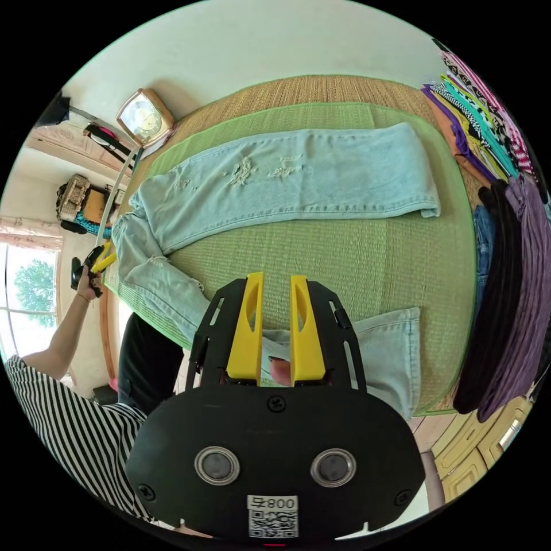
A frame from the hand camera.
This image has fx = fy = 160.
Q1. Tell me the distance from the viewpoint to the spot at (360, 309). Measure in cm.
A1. About 20.2 centimeters.

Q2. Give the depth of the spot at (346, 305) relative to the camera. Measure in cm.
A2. Somewhere near 20.9 centimeters.

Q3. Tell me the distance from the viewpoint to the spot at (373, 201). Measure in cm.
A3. Its depth is about 20.0 centimeters.

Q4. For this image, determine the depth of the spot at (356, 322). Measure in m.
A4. 0.200 meters, roughly.

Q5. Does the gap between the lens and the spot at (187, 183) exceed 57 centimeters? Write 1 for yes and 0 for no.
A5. 0

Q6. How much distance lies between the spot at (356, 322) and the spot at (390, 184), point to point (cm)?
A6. It comes to 22.2 centimeters.

